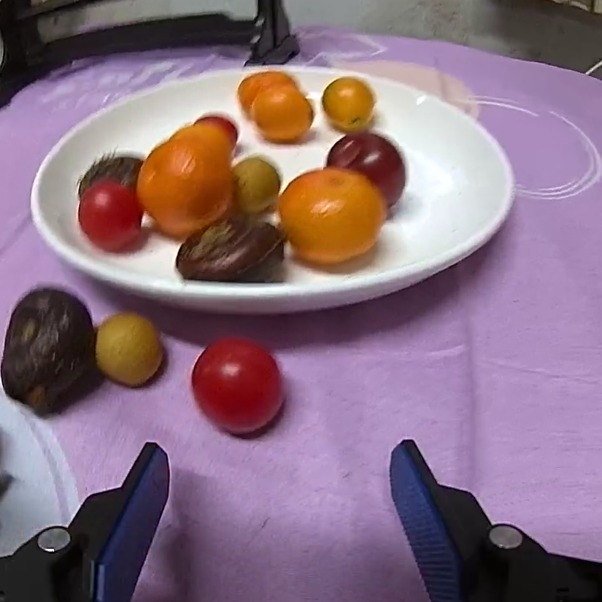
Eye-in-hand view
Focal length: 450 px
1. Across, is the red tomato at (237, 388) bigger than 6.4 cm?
nope
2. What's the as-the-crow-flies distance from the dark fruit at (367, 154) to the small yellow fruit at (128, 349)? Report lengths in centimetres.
about 13.2 cm
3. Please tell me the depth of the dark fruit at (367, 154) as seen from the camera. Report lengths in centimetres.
about 18.8 cm
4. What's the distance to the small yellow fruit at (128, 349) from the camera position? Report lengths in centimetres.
about 15.0 cm
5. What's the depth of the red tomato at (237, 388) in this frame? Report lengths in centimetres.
about 13.2 cm
